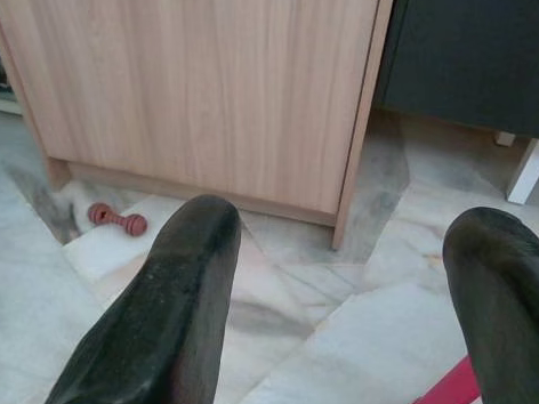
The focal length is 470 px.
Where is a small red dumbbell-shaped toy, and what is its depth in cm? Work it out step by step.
Pixel: (103, 213)
Opposite edges: (88, 210), (147, 229)
Size in the image = sqrt((147 - 88)**2 + (229 - 210)**2) = 62 px
Actual size ~ 11.3 cm
Distance = focal length * actual size / size in the image = 470 * 11.3 / 62 = 85.7 cm
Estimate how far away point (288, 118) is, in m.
0.69
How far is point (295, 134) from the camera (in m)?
0.71
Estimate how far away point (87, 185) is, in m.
0.91
